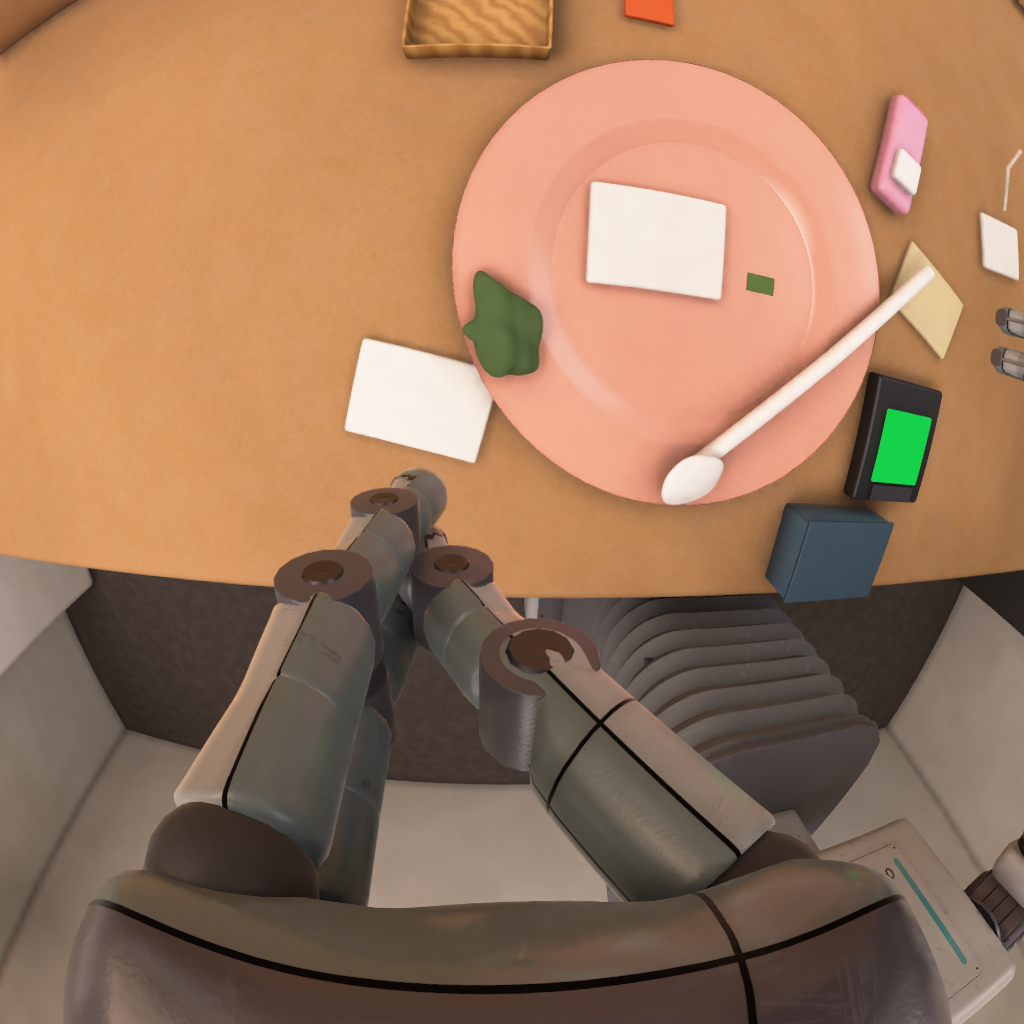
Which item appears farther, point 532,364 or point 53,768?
point 53,768

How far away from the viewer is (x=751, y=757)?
1.288ft

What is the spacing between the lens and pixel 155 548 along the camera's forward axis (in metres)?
0.477

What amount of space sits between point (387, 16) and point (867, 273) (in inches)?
21.29

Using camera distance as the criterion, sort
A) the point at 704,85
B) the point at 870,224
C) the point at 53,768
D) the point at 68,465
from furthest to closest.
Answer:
the point at 53,768 > the point at 68,465 > the point at 870,224 > the point at 704,85

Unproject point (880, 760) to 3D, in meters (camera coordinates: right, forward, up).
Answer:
(1.868, 1.682, -1.259)

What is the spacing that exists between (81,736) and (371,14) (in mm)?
2546

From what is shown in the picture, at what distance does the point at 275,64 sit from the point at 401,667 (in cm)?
53.7

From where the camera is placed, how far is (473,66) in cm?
29.6

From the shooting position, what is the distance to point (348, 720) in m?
0.056

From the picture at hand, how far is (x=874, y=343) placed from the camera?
0.386 meters

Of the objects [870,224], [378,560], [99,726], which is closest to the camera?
[378,560]

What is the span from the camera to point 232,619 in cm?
138.6

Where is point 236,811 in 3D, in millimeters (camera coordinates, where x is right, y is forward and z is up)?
(-27, 35, -29)

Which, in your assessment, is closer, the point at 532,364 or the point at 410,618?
the point at 410,618

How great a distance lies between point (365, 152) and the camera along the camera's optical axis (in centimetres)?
32.7

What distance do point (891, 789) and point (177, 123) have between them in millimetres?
3031

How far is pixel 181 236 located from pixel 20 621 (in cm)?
148.6

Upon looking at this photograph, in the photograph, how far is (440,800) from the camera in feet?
5.488

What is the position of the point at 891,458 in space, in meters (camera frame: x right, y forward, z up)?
(0.443, 0.434, 0.062)

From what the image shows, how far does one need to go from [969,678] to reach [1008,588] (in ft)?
1.897

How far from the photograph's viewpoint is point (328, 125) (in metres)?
0.312

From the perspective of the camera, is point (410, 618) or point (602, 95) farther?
point (602, 95)
